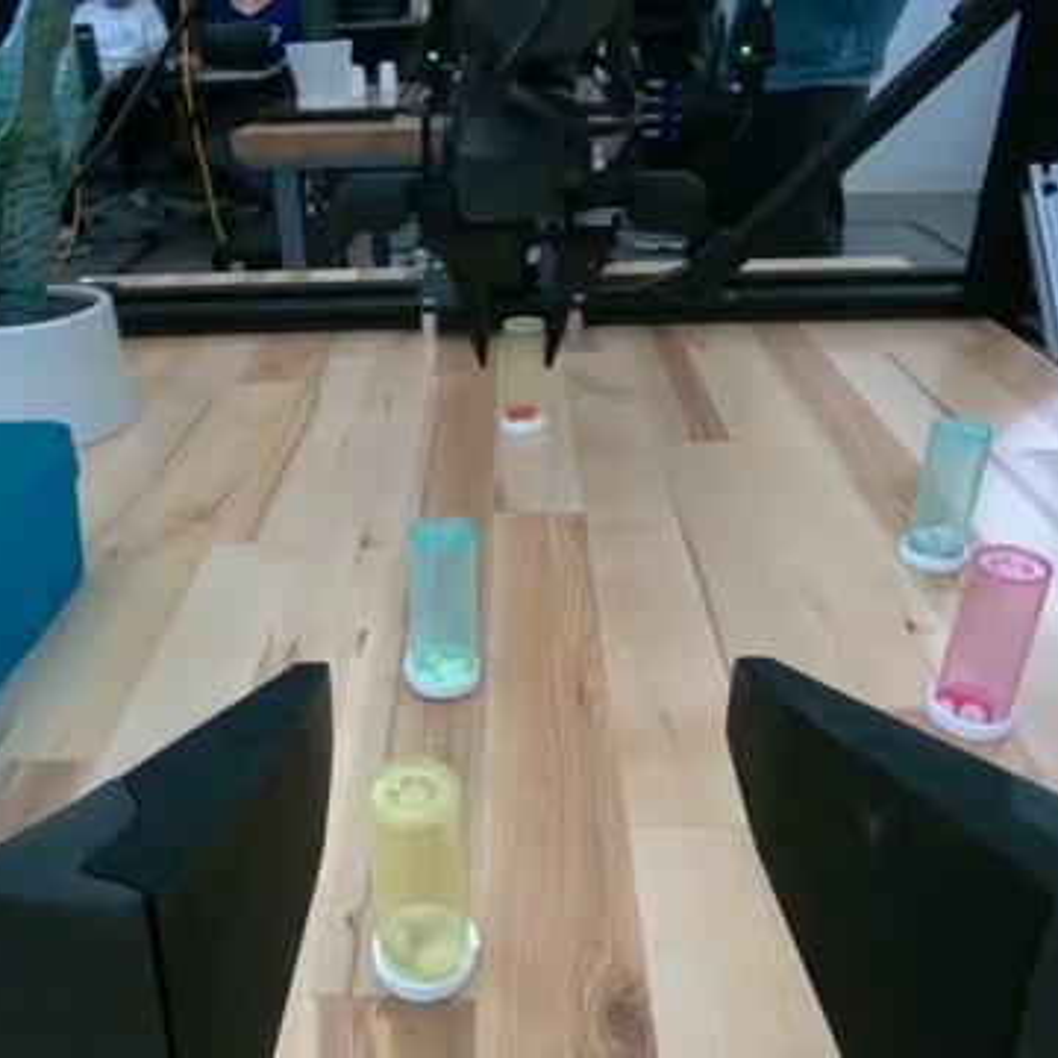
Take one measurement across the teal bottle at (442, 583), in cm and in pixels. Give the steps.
Physical size ≈ 6.7 cm
Opposite edges: (442, 518), (442, 697)
Apparent size = 697 − 518 = 179 px
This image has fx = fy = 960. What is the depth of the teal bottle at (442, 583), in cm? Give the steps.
Depth = focal length × physical size ÷ apparent size = 960 × 6.7 ÷ 179 = 35.9 cm
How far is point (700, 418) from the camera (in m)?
0.573
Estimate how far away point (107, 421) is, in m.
0.575
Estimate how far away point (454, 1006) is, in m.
0.242
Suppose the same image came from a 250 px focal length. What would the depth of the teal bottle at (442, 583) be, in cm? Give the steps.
Depth = focal length × physical size ÷ apparent size = 250 × 6.7 ÷ 179 = 9.4 cm
